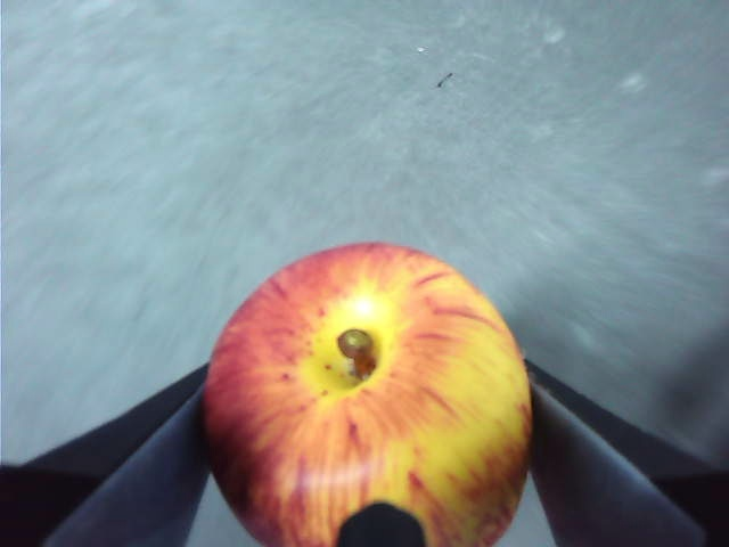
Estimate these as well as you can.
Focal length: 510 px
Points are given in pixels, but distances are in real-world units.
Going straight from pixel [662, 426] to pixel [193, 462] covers 0.226 meters.
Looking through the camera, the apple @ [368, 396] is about 0.088 meters away.
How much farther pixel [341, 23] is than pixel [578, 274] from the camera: 0.093 meters.
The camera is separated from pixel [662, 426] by 0.245 meters.
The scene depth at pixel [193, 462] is 0.105 meters.
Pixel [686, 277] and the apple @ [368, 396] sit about 0.249 meters from each other.
